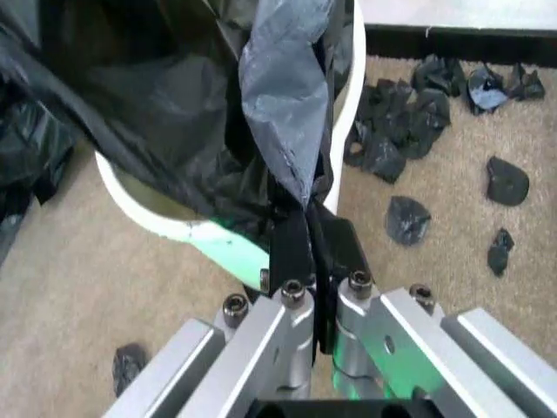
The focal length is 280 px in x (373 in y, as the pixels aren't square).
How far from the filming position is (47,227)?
1.923 feet

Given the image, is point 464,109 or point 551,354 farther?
point 464,109

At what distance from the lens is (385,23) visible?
509 mm

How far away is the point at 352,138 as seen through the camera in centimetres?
49.9

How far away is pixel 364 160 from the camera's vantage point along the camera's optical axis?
1.589 feet

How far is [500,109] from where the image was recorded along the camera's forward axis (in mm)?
470

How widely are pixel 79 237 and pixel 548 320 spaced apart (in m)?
0.779

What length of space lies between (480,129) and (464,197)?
0.103 metres

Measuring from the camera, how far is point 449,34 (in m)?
0.487

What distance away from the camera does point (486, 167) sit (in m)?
0.445

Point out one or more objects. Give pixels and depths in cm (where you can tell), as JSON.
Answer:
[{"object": "garbage bag", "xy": [283, 87]}, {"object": "trash bin", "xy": [209, 235], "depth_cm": 20.0}]

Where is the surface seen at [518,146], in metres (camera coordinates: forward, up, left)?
(0.445, 0.077, -0.387)

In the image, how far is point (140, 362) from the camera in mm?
450

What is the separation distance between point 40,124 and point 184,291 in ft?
1.200

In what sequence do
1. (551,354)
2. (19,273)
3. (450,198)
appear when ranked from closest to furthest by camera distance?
(551,354), (450,198), (19,273)

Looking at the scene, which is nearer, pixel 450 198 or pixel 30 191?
pixel 450 198

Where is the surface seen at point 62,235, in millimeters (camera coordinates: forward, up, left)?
(572, -37, 438)

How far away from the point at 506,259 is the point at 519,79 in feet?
0.772
